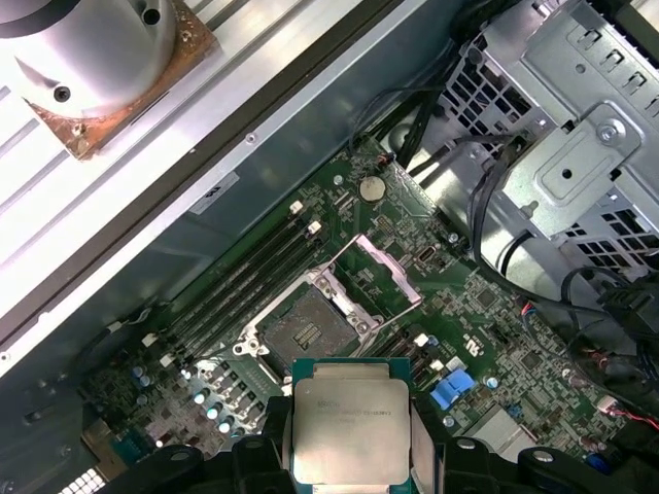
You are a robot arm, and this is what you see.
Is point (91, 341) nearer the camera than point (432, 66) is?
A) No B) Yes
B) Yes
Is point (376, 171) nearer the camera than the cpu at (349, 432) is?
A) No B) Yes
A) No
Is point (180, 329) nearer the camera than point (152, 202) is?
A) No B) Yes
A) No
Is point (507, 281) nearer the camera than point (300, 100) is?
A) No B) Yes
A) No
